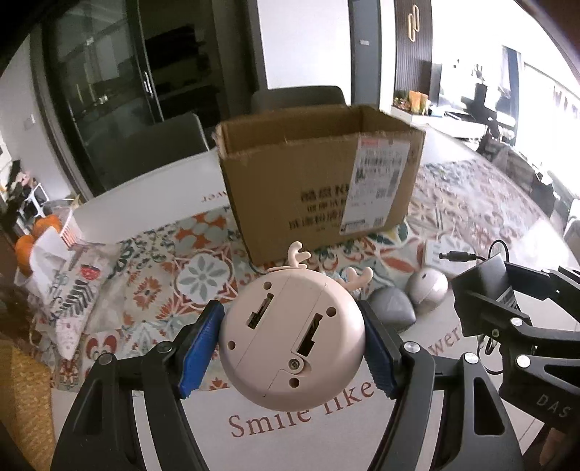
- From the camera, how far is the spot at (x=181, y=371)?
Options: 3.3 centimetres | 6.4 centimetres
- 6.4 centimetres
- Need depth of the spot at (x=378, y=66) from the camera.
Options: 42.1 centimetres | 92.1 centimetres | 201.5 centimetres | 440.8 centimetres
- 201.5 centimetres
- How far does the spot at (x=261, y=305) sit from the spot at (x=378, y=66)?
Options: 153.0 centimetres | 104.6 centimetres | 327.1 centimetres | 223.7 centimetres
- 327.1 centimetres
